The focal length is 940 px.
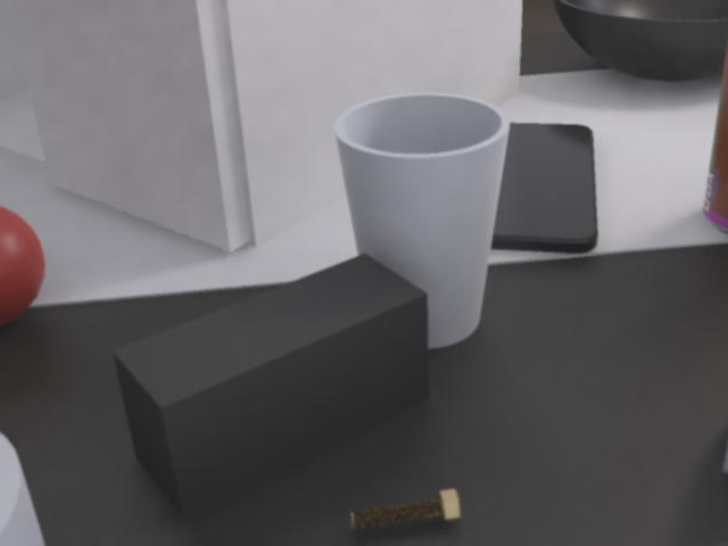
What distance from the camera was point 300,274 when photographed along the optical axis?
453 mm

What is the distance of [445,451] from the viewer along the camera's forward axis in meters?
0.341

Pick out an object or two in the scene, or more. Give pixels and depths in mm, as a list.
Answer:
- bowl (652, 39): 611 mm
- phone (547, 190): 502 mm
- cup (427, 196): 351 mm

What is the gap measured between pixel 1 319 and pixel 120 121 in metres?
0.127

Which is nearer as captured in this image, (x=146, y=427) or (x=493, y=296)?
(x=146, y=427)

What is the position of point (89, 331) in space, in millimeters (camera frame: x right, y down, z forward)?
(-124, 26, 421)

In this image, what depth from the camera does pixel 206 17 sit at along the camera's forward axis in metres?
0.414

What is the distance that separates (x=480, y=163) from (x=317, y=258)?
137mm

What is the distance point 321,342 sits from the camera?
0.322m

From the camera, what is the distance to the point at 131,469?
13.38 inches

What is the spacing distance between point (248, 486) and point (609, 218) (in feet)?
0.832

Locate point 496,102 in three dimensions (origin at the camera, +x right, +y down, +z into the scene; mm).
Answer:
(90, -115, 634)

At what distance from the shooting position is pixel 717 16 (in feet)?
2.368

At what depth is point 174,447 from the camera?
302 millimetres

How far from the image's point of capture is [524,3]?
86.6cm

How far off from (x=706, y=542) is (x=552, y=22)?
1.959 feet

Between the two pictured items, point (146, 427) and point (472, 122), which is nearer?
point (146, 427)

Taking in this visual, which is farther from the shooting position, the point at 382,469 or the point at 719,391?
the point at 719,391
